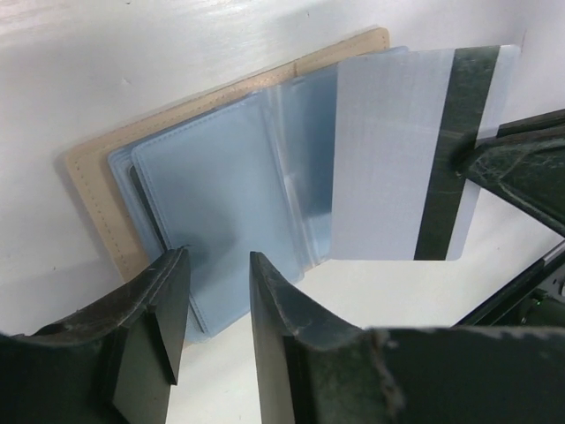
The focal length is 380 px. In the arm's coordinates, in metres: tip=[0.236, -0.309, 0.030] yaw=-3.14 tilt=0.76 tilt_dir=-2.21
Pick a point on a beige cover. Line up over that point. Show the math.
Beige cover: pixel (87, 165)
Where the gripper would land: (200, 245)
Offset right in the image ≈ -0.041 m
Offset up in the image ≈ 0.037 m
Image right, in the arm's axes = (cos(yaw), sin(yaw)) = (cos(-3.14), sin(-3.14)) = (-1.000, -0.002)
Image up, in the arm's axes = (-sin(yaw), cos(yaw)) = (0.002, -1.000)
Move = offset right · image right + offset up · image up = -0.041 · (-1.000, -0.002) + 0.037 · (0.002, -1.000) = (0.041, -0.037) m
Goal = tip + move = (0.236, -0.309) + (0.041, -0.037) = (0.277, -0.346) m
Distance to move = √(0.041² + (-0.037)²) = 0.055 m
Already lined up (within 0.02 m)? 0.055 ≥ 0.02, so no
